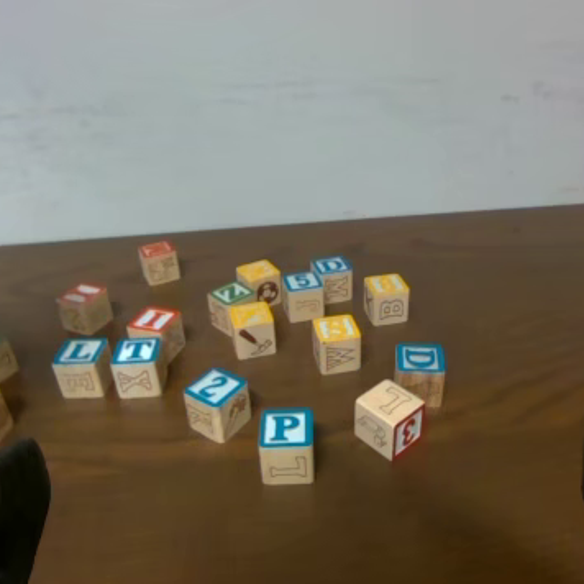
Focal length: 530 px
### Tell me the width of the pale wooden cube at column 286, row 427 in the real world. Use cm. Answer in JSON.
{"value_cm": 2.9}

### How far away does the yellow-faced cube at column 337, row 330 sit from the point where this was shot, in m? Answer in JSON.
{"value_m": 0.382}

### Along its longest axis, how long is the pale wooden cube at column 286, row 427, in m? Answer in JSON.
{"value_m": 0.041}

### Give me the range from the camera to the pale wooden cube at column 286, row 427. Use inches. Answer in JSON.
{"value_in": 11.8}

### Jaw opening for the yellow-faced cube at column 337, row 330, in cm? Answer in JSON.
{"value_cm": 3.2}

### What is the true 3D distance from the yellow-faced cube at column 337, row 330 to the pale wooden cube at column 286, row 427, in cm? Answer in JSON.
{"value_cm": 10.1}

